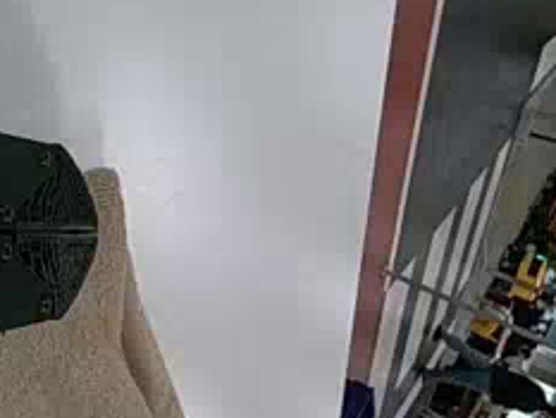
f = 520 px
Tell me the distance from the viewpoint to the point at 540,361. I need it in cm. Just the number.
876.0
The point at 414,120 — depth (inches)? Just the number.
118.0
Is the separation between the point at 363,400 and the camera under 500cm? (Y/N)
Y.
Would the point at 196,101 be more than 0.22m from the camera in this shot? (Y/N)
Y.
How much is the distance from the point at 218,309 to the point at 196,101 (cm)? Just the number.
16.5
